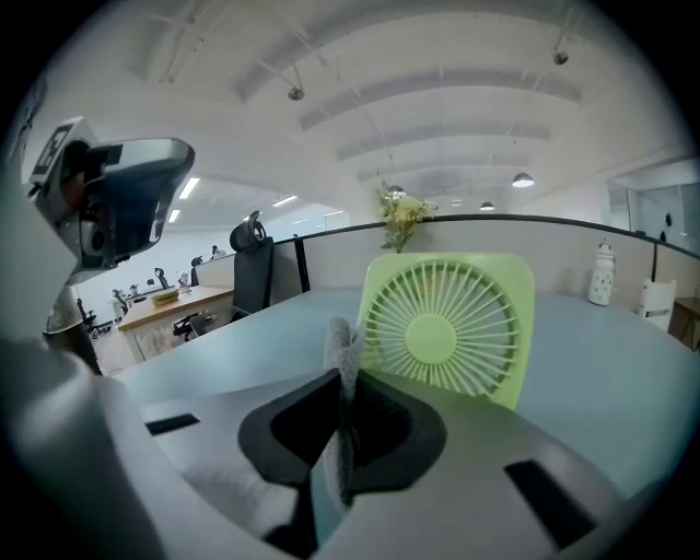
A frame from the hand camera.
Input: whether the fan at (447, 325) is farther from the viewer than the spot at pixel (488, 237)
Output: No
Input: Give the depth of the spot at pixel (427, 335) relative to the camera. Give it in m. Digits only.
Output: 0.11
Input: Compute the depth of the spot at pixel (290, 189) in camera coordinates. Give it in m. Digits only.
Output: 2.63
